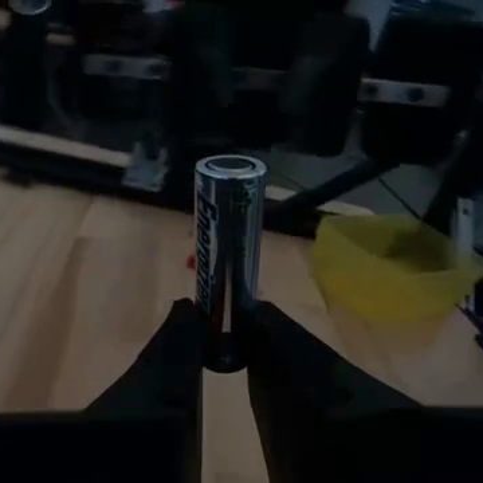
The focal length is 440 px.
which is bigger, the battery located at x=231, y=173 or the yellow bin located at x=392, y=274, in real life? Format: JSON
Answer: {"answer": "yellow bin"}
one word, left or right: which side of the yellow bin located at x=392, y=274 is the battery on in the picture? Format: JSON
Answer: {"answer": "left"}
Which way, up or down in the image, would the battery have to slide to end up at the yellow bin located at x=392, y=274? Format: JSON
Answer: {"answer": "down"}
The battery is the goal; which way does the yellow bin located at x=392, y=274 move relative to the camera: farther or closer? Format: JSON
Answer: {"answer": "closer"}
